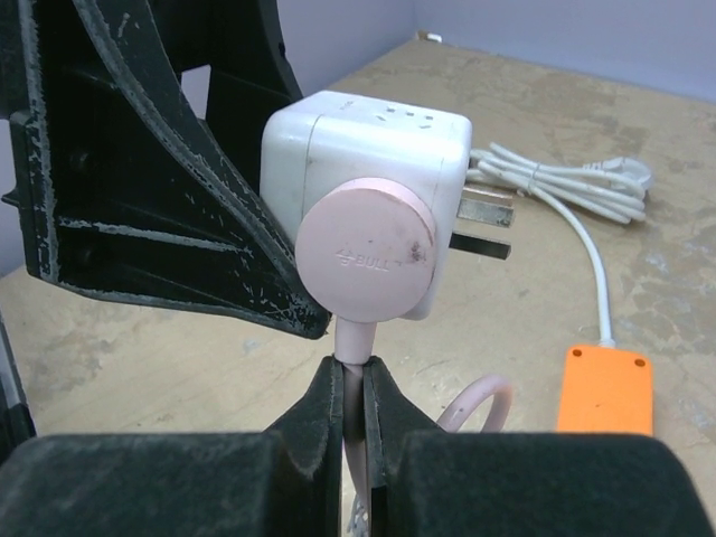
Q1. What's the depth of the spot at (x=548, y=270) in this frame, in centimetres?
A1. 40.2 centimetres

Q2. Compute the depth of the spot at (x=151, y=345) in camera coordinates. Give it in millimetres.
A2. 446 millimetres

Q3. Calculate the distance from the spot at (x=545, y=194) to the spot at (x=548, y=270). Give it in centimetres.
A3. 8.2 centimetres

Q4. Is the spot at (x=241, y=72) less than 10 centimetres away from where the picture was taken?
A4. no

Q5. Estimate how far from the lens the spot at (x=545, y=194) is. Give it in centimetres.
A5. 44.3 centimetres

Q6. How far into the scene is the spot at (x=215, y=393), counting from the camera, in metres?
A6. 0.392 metres

